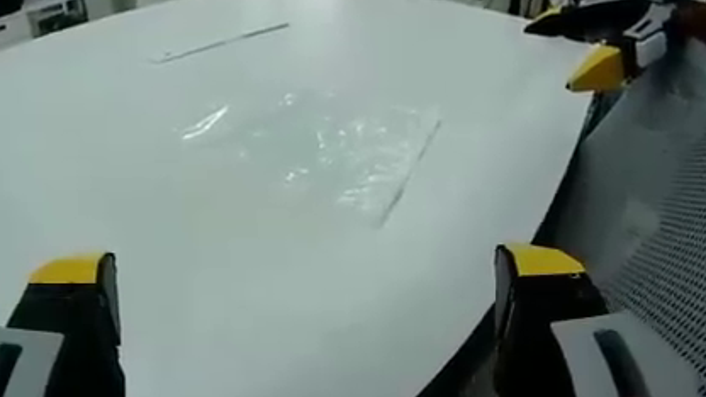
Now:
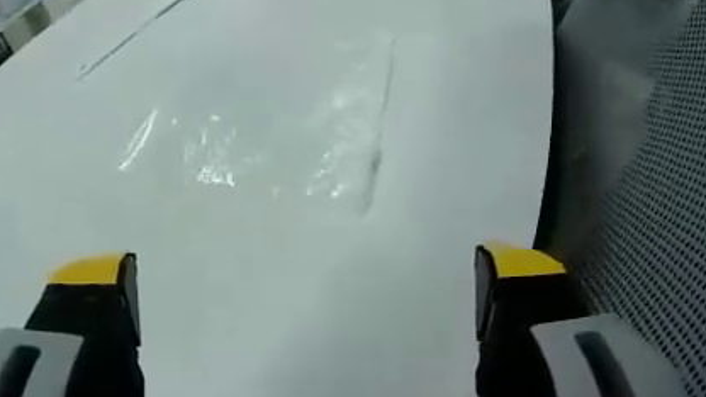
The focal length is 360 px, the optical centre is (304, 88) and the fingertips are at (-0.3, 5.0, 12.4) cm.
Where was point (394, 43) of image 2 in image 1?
[440, 122]
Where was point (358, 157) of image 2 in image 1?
[388, 187]
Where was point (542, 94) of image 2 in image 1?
[548, 185]
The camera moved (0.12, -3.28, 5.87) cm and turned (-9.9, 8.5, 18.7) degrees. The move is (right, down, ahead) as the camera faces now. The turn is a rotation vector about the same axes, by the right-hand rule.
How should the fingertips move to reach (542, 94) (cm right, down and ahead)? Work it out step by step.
Same point in image 1: (548, 185)
Lens distortion: too large to triangulate
Estimated depth ≈ 23.6 cm
Right of the camera ≈ 18.5 cm
Down from the camera ≈ 0.5 cm
Offset = (right, down, depth) − fingertips = (18.5, 0.5, 23.6) − (-0.3, 5.0, 12.4) = (18.8, -4.5, 11.2) cm
Between the fingers? no
